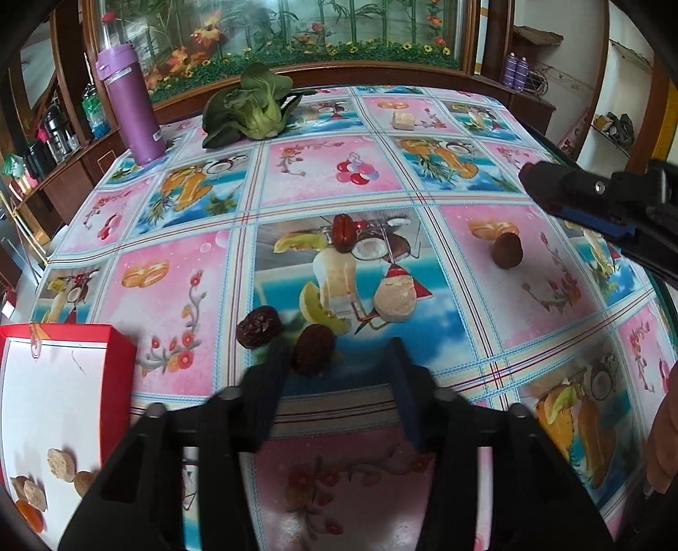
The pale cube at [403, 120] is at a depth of 28.5 cm.
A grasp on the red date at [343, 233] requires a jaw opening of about 1.7 cm.
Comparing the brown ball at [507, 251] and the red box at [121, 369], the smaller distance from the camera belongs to the red box.
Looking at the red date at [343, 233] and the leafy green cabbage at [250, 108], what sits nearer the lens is the red date.
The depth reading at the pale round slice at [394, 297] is 13.7 cm.
